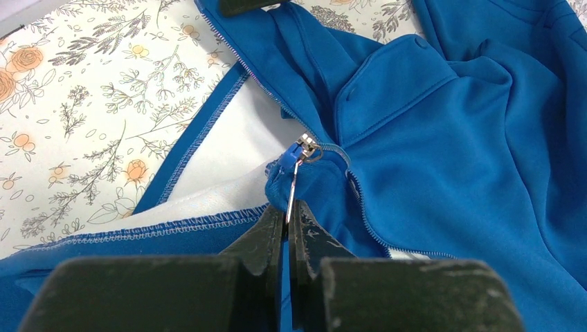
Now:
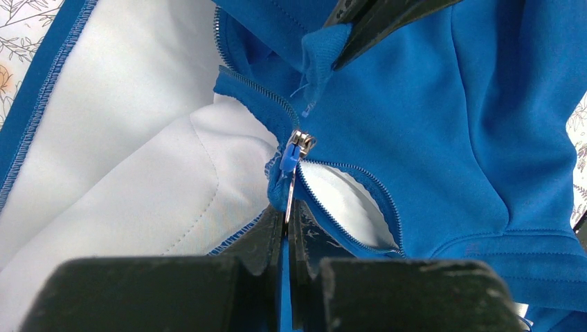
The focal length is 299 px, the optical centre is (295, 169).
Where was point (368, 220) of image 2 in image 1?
hidden
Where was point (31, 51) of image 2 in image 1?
[165, 150]
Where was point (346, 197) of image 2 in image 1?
hidden
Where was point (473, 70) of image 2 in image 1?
[531, 171]
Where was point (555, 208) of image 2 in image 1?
out of view
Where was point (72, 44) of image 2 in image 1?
[197, 145]
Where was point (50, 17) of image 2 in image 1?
[184, 125]
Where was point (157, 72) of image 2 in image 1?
[262, 168]
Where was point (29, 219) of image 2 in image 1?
hidden
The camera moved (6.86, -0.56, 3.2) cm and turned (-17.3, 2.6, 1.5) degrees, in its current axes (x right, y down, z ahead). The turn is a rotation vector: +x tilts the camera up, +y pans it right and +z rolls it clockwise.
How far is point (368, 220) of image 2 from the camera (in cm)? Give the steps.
Match in image 1: hidden, so can't triangulate
Depth ≈ 28.4 cm
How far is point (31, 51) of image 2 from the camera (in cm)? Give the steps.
Match in image 1: (165, 150)
Lens distortion: small
Corrected for the turn = (165, 150) rotated by (17.3, -2.6, -1.5) degrees = (137, 57)
Parallax in x = 137 − 31 = 106 px
Pixels from centre = 137 − 295 = -158 px
Depth = (focal length × move right − pixels from centre × move ahead) ÷ parallax = (299 × 6.86 − (-158) × 3.2) ÷ 106 = (2051.14 − (-505.6)) ÷ 106 = 2556.74 ÷ 106 = 24.1 cm
